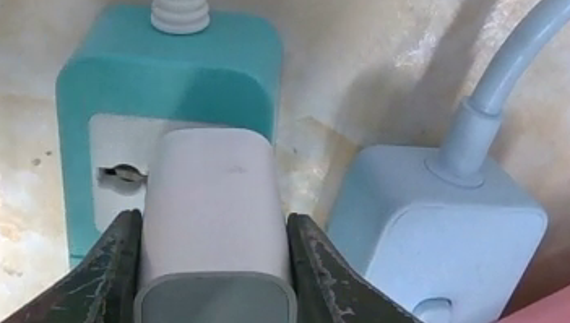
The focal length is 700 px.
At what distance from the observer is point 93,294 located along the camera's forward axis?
96mm

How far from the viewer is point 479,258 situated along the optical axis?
16.7 centimetres

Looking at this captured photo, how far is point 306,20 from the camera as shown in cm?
17.2

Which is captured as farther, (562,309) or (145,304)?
(562,309)

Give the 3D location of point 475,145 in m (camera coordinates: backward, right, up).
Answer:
(-0.163, 0.043, 0.004)

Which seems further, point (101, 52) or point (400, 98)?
point (400, 98)

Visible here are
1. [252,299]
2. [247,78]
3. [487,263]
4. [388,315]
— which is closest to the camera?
[388,315]

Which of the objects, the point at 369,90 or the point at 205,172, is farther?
the point at 369,90

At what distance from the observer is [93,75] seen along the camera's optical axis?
147 millimetres

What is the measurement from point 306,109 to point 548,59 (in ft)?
0.20

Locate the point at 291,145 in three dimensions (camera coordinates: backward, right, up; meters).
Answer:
(-0.191, 0.001, 0.005)

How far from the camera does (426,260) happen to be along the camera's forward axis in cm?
16.6

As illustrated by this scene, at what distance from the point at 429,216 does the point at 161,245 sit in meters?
0.07

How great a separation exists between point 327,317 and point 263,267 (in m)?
0.03

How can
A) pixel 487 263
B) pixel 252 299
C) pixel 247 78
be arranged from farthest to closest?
pixel 487 263 → pixel 247 78 → pixel 252 299

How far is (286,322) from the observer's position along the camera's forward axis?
0.12 meters

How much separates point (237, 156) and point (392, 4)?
60mm

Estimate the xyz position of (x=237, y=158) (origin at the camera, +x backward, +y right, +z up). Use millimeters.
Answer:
(-136, -9, 1)

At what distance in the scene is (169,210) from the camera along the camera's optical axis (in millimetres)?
125

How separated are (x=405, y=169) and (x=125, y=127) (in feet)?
0.22

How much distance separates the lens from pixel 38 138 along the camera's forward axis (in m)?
0.19

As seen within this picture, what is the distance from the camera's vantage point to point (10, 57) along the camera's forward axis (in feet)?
0.59

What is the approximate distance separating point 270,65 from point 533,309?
95 mm
